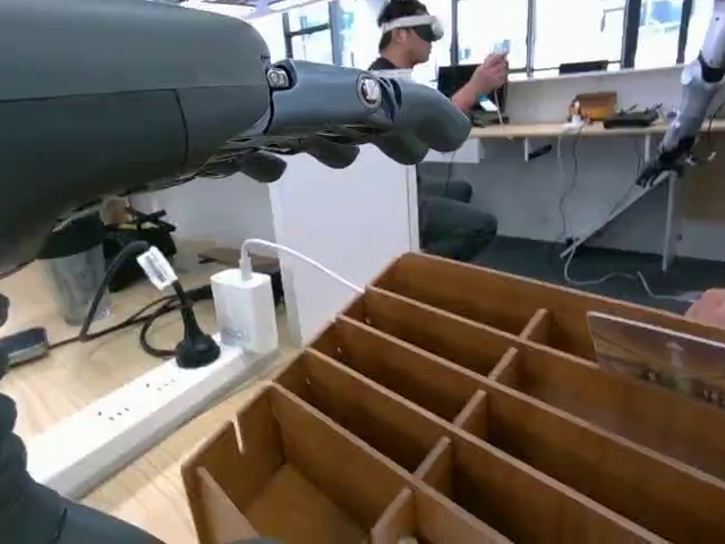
What's the depth of the white charger at pixel (242, 309) in this frame?
=> 15.8in
What distance is there between the spot at pixel (426, 517) and the white charger at pixel (242, 309)?
=> 10.2in
How far is the card at pixel (687, 365) from where the picture was taken?
=> 6.5in
